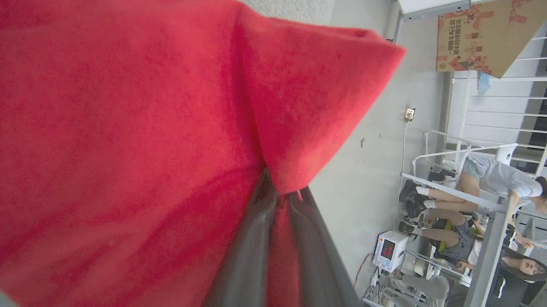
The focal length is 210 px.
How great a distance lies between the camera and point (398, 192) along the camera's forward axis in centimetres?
186.6

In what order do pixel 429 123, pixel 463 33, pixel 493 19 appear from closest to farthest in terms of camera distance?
pixel 493 19
pixel 463 33
pixel 429 123

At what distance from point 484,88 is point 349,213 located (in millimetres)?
2168

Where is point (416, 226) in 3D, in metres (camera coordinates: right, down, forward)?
(1.542, 0.799, 2.257)

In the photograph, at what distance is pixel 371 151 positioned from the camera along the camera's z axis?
1317 mm

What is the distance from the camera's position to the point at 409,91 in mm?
1605

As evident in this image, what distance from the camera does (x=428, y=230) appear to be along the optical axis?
2296mm

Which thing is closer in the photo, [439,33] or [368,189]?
[368,189]

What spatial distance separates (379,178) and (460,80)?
1729mm

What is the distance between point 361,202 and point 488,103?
6.928 ft

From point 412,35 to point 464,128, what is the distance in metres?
1.734

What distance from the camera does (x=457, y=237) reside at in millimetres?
2173

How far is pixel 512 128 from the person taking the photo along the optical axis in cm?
222.3

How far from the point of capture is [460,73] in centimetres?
220.2

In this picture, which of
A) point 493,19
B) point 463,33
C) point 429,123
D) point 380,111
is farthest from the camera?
point 429,123

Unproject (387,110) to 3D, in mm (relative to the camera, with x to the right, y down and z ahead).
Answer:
(746, -280, 1382)

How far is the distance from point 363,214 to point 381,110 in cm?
71.1

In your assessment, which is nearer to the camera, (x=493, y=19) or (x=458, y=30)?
(x=493, y=19)

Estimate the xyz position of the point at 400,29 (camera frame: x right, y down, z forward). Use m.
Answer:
(0.660, -0.649, 1.085)

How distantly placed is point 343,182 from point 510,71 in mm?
2264

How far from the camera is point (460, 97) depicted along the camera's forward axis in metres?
2.286

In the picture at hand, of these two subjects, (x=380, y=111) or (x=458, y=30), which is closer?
(x=380, y=111)

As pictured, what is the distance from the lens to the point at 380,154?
142.3 centimetres
